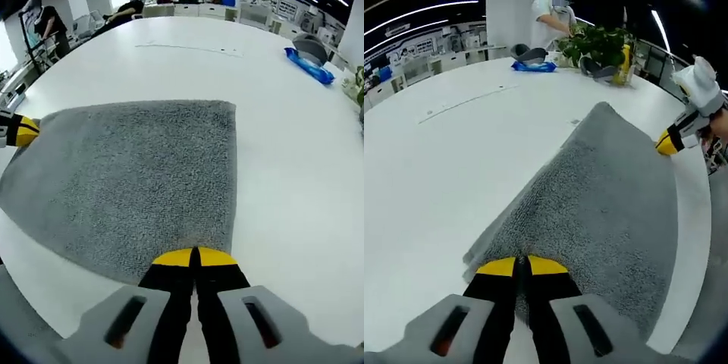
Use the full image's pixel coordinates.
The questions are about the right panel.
Query: Checking: how far is the surface at (537, 237) from the grey towel at (610, 205)?
Result: Around 7.6 centimetres.
Query: Order the surface at (576, 88) and the grey towel at (610, 205) by distance to the camera: which is closest?
Result: The grey towel at (610, 205).
Query: I need to know: is the surface at (537, 237) nearer the camera than the surface at (639, 221) is? Reply YES or NO.
Result: YES.
Query: Which has the larger distance to the camera, the surface at (466, 133) or the surface at (630, 192)?
Result: The surface at (466, 133).
Query: How far does the camera sit from the surface at (522, 226)?
Result: Around 12.0 centimetres.
Query: How far off is the surface at (581, 261) from whoever took this picture?
Result: Around 11.1 centimetres.
